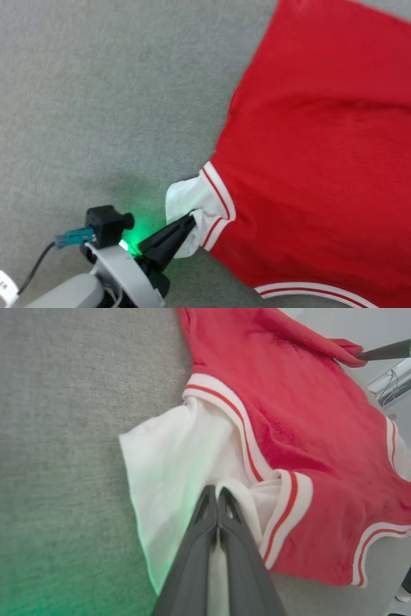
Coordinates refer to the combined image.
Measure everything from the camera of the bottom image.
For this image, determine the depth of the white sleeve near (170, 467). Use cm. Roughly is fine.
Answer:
approximately 10 centimeters
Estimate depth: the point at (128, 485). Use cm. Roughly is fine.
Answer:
approximately 9 centimeters
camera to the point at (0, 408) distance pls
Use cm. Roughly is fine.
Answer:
approximately 8 centimeters
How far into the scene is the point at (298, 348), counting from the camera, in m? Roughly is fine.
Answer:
approximately 0.24 meters
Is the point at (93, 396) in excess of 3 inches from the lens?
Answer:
yes
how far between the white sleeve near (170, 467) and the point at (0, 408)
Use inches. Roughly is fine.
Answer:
approximately 3 inches
